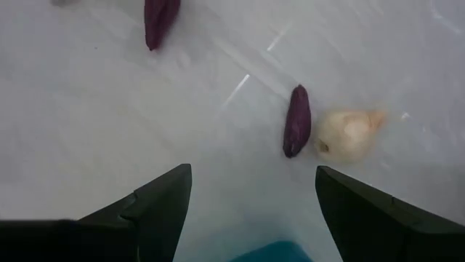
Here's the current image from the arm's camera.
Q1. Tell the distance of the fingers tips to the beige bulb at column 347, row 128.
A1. 87 mm

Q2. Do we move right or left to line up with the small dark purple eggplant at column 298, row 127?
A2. right

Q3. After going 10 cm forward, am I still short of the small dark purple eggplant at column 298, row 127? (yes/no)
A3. no

